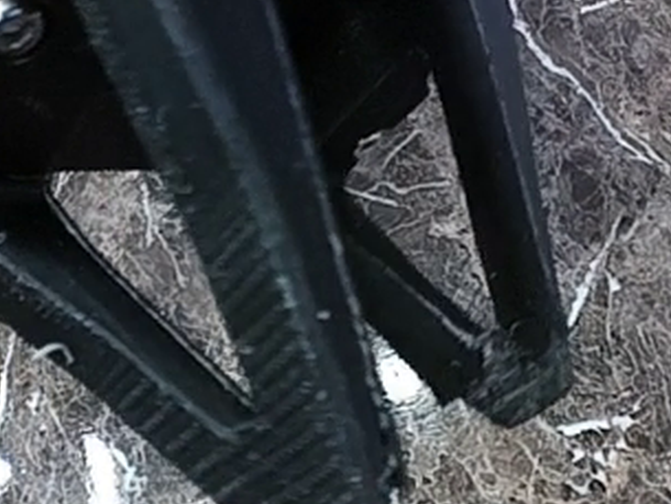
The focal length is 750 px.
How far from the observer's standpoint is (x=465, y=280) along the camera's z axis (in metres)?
0.406

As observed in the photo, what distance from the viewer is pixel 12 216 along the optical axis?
0.089m

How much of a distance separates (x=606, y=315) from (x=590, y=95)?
0.530 ft

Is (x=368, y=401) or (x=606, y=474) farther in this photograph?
(x=606, y=474)

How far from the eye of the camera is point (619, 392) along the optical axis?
0.362m

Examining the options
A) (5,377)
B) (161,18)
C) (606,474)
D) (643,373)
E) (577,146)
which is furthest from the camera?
(577,146)

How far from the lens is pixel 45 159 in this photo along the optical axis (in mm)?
93

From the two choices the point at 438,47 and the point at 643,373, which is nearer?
the point at 438,47

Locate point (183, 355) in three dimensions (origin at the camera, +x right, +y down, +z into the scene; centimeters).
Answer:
(-1.7, 1.2, 8.4)

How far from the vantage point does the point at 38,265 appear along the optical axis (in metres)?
0.085

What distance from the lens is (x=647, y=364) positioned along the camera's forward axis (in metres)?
0.368

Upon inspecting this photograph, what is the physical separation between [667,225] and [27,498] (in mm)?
386

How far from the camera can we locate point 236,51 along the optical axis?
67mm

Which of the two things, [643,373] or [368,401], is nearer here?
[368,401]

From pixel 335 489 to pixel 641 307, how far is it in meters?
0.353

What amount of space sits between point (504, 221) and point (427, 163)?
34.8cm

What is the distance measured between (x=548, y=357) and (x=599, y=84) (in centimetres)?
41.6

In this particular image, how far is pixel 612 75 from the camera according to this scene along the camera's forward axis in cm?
47.7

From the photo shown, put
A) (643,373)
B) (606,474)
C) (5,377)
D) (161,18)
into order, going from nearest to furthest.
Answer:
(161,18), (606,474), (643,373), (5,377)

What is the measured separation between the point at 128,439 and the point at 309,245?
0.334 metres

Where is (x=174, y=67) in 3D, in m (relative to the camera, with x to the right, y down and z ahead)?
(-0.014, -0.016, 0.065)

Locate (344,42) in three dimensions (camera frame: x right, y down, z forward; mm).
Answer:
(2, -35, 124)

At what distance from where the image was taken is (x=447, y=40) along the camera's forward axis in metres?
0.111
